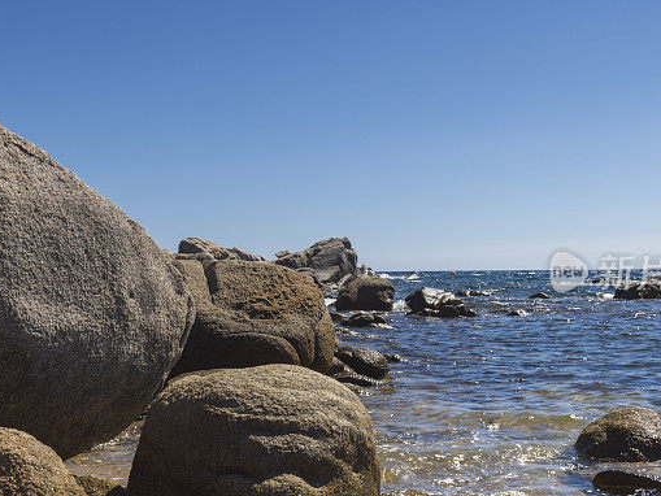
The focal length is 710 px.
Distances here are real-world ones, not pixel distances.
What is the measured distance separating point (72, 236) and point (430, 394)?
25.9 ft

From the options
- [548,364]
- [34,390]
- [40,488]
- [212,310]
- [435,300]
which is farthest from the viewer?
[435,300]

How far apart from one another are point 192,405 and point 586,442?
5.01 metres

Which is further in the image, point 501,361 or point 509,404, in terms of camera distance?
point 501,361

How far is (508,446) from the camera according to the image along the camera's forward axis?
8.00 metres

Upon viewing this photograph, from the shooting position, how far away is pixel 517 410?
9953 millimetres

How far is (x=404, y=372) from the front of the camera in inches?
560

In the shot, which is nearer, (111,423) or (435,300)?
(111,423)

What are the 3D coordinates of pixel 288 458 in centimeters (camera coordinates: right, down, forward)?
(-25, 127, 421)

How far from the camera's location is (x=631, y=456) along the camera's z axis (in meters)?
7.39

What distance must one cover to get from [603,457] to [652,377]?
21.9 feet

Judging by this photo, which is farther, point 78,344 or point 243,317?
point 243,317

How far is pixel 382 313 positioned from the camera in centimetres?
2973

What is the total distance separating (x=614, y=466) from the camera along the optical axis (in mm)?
7122

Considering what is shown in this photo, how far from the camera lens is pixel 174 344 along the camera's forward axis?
218 inches

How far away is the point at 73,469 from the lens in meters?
6.34

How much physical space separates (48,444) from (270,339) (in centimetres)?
495

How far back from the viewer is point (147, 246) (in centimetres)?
548

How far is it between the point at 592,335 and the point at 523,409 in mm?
12184

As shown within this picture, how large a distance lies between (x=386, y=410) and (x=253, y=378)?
566 centimetres

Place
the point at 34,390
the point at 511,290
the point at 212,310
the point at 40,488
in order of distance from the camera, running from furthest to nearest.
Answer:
the point at 511,290 → the point at 212,310 → the point at 34,390 → the point at 40,488

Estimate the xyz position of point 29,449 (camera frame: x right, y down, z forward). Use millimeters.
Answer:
(-1657, 1111, 3835)

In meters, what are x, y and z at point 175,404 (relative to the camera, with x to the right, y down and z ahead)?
(-1.00, 1.01, 4.52)
